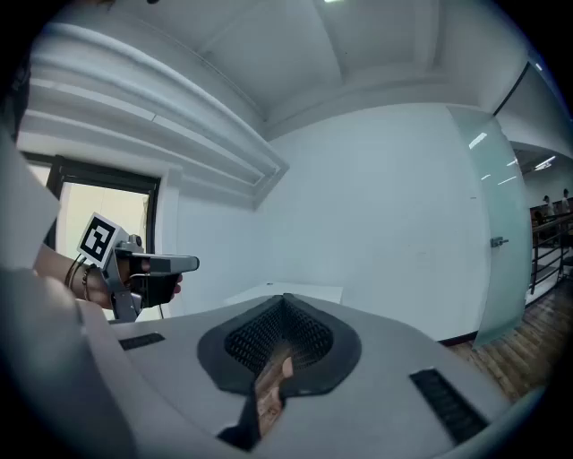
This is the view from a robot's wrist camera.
What is the depth separation between pixel [172, 262] and pixel [367, 147], the farther of the two, in cm? No need to be exact.
89 cm

Tell me the distance from the viewpoint to pixel [353, 259]. (Unit: cm) No need to be exact.
109 cm

If you stretched a string from pixel [394, 162] straight to pixel [367, 147], how long would it be, in cm? No need to be exact.
28 cm

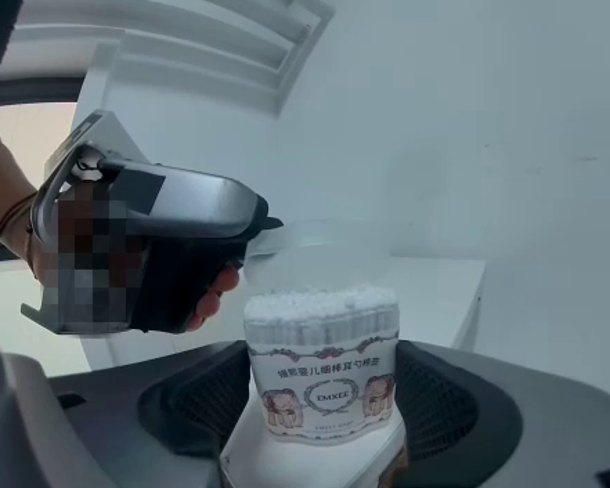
Tell me the distance from the viewpoint to pixel [453, 185]. (Unit: cm) No need to be exact.
50 cm

If you stretched a string from pixel [484, 300] straight to pixel [414, 80], how long would it be, in cm? No need to be exact.
73 cm

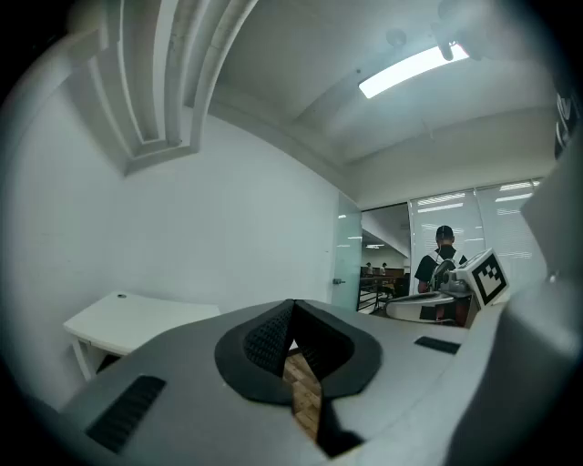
Tell me the distance from the viewpoint to pixel [270, 193]. (Unit: cm) No need to be exact.
140 cm

If you stretched a string from pixel [342, 275] straight to pixel [400, 160], how long would it be, in cm? No need to be exact.
223 cm

